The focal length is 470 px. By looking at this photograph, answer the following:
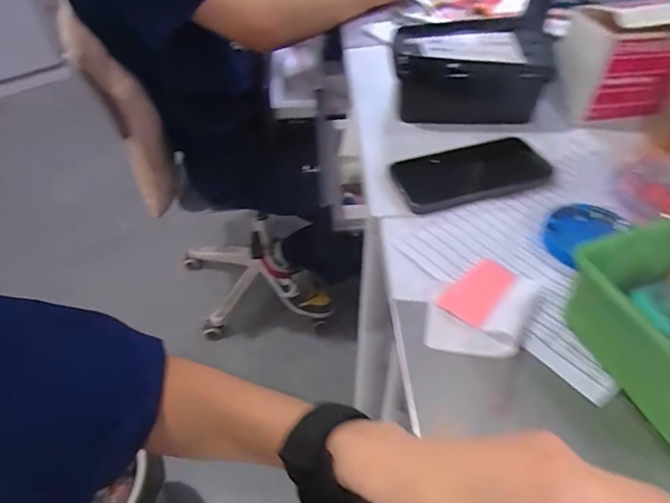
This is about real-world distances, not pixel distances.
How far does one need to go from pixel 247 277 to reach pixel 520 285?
42.28 inches

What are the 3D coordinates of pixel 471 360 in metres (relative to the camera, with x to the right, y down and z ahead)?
(0.100, 0.080, 0.342)

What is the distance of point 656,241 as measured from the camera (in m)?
0.351

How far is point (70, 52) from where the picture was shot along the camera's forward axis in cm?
79.3

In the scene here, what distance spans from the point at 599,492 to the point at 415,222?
0.918ft

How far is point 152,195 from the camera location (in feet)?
3.319

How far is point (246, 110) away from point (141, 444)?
2.542ft

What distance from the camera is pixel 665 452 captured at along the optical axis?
11.76 inches

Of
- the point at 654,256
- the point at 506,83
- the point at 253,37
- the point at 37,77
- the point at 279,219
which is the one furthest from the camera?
the point at 37,77

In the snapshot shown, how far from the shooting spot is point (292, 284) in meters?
1.266

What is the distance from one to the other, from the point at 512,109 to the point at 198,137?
70.2cm

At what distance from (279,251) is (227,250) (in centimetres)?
27.5

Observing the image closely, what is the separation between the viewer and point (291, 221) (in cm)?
178.3

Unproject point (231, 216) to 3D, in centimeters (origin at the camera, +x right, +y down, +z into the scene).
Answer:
(-37.6, -12.8, 167.5)

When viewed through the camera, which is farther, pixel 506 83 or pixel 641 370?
pixel 506 83

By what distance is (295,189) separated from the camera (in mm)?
1022

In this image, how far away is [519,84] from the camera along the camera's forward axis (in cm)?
54.4

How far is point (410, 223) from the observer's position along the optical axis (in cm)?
45.1

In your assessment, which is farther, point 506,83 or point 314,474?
point 506,83

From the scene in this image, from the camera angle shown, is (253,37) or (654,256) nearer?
(654,256)

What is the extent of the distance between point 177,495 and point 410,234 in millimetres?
982

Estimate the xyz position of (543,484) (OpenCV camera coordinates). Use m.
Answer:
(0.096, 0.108, 0.217)

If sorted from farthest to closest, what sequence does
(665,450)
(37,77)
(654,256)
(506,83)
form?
1. (37,77)
2. (506,83)
3. (654,256)
4. (665,450)
